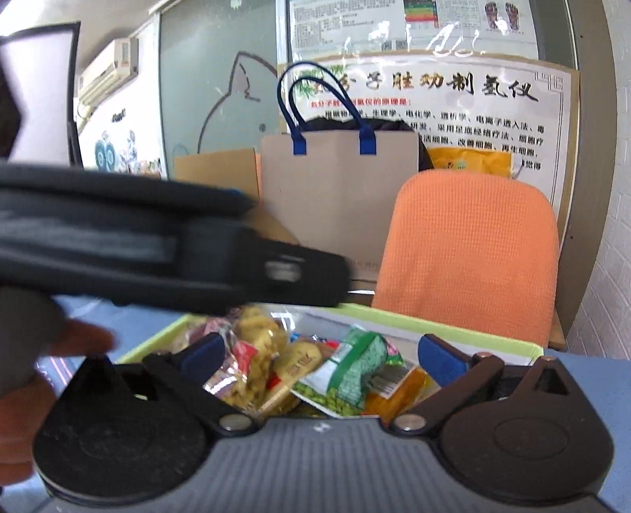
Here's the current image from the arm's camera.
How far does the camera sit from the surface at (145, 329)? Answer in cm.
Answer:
35.7 cm.
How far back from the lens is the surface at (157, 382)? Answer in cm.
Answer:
7.1 cm.
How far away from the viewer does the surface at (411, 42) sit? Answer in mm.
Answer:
677 mm.
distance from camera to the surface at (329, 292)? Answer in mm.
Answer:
91 mm.
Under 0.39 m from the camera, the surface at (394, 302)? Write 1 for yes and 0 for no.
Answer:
0
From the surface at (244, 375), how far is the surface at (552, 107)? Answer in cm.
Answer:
92.9 cm.
